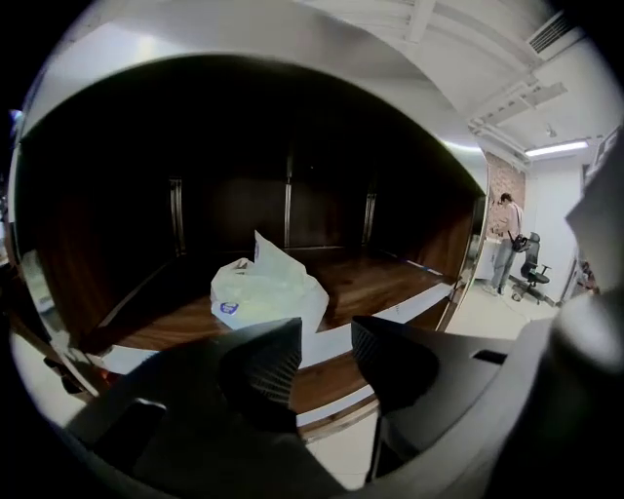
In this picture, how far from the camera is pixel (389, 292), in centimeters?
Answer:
25.7 centimeters
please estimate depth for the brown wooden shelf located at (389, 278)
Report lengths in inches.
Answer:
12.4 inches
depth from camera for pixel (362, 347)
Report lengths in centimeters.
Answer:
8.3 centimeters
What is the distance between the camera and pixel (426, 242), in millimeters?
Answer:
388 millimeters
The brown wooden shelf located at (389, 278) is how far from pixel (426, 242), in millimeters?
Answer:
198 millimeters
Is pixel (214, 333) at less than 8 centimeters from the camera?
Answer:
no
